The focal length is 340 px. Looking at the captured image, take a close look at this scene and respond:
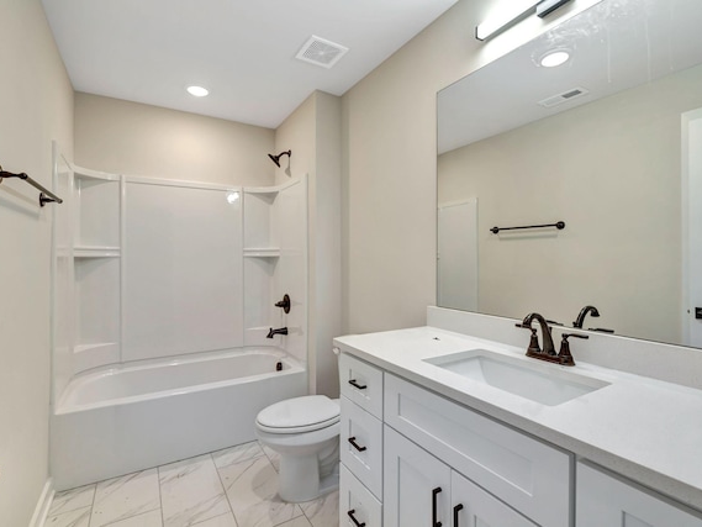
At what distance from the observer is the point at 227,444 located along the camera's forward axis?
231 cm

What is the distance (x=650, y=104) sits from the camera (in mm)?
1063

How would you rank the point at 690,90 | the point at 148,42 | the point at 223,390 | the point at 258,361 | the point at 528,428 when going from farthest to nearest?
the point at 258,361
the point at 223,390
the point at 148,42
the point at 690,90
the point at 528,428

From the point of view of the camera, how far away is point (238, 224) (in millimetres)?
3087

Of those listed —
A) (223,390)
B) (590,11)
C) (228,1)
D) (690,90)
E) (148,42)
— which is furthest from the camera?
(223,390)

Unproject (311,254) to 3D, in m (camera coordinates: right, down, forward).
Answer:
(-0.30, -0.07, 2.55)

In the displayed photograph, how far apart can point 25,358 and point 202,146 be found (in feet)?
6.80

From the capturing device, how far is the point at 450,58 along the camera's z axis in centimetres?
169

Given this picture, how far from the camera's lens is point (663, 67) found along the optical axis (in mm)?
1049

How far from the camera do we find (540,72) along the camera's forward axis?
1359 mm

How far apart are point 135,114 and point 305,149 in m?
1.39

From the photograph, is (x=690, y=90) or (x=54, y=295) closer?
(x=690, y=90)

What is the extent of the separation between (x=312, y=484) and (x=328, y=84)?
253cm

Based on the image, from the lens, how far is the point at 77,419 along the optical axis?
192cm

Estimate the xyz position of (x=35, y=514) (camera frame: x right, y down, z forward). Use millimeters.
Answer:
(-1483, 1175, 1550)

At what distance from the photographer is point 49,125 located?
179 cm

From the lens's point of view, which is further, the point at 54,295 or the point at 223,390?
the point at 223,390

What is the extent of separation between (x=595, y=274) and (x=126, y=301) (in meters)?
2.98

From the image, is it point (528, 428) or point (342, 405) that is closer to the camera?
point (528, 428)

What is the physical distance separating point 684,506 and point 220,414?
7.68ft

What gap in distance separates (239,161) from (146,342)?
175cm

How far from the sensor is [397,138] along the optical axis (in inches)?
79.5

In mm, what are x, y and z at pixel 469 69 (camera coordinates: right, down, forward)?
(553, -908, 1608)
